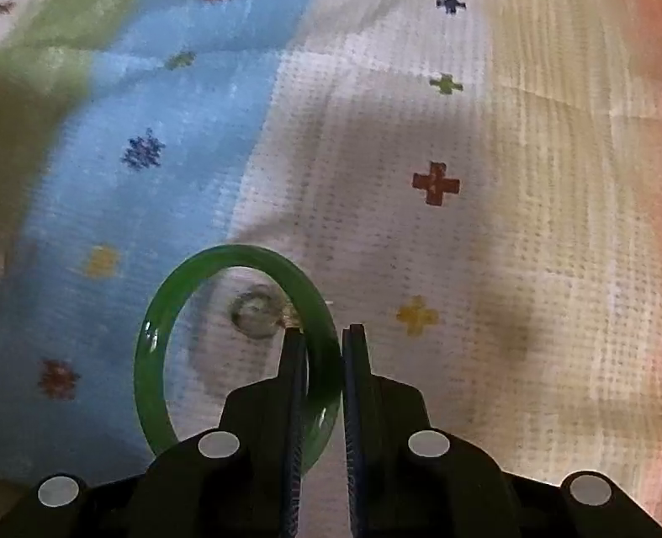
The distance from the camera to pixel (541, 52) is 24.0 centimeters.
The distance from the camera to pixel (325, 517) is 17.4 centimeters.
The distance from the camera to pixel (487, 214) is 21.0 centimeters.
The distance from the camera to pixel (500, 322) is 19.5 centimeters.
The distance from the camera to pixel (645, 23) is 25.0 centimeters.
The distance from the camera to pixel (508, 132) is 22.4 centimeters.
